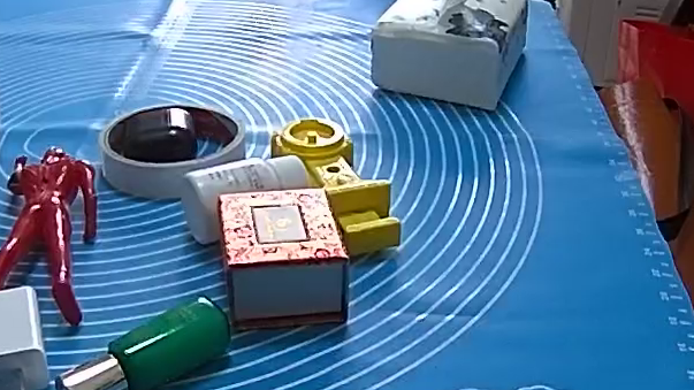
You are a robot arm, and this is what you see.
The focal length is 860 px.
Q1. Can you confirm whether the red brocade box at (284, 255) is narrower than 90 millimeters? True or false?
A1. True

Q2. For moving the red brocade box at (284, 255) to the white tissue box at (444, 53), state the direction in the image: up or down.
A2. Up

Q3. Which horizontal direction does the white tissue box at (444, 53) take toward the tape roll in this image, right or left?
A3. Left

